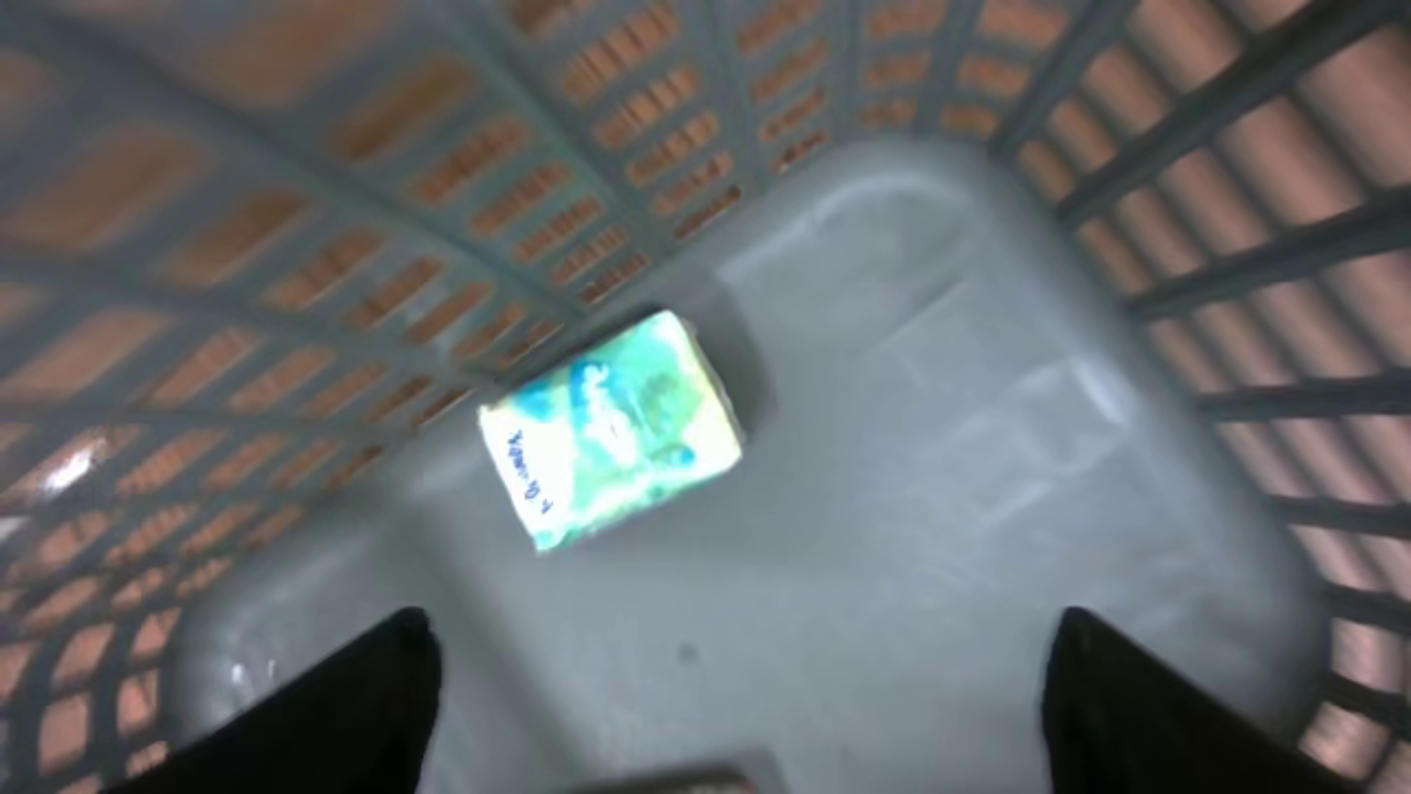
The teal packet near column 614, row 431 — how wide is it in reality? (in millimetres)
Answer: 52 mm
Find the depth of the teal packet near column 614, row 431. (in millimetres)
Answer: 224 mm
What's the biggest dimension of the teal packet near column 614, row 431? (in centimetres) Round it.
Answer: 8 cm
